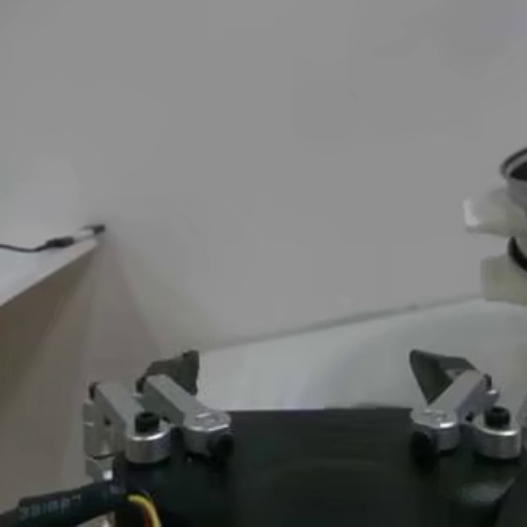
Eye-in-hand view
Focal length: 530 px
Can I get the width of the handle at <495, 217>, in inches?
1.8
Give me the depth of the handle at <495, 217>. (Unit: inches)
16.4
